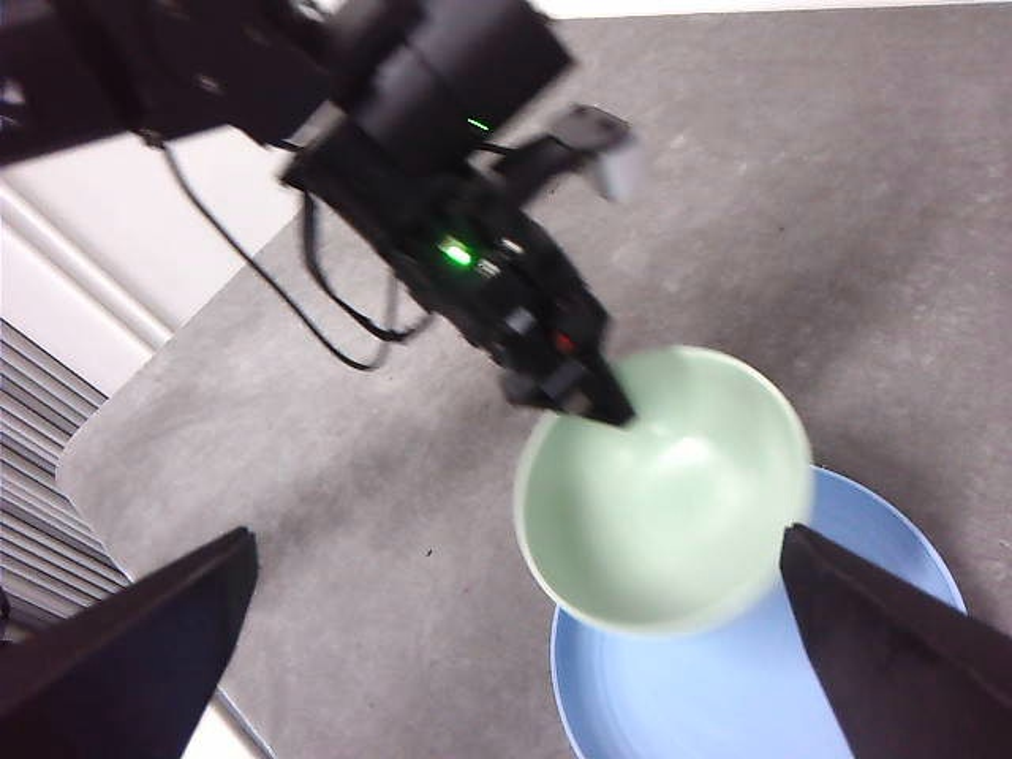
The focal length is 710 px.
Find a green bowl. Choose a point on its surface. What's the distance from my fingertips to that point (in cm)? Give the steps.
Where the fingertips would meet: pixel (524, 548), depth ≈ 12.3 cm
Green bowl: pixel (652, 521), depth ≈ 34.3 cm
Ahead = object depth − fingertip depth = 34.3 − 12.3 = 22.0 cm
Right of the fingertips ≈ 6.3 cm
Down from the fingertips ≈ 4.0 cm
Straight-line distance = √(ahead² + right² + down²) = √(22.0² + 6.3² + 4.0²) = 23.2 cm
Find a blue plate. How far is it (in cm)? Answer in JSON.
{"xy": [732, 691], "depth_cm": 36.1}
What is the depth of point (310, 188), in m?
0.280
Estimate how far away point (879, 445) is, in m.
0.411
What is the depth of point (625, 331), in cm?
54.4
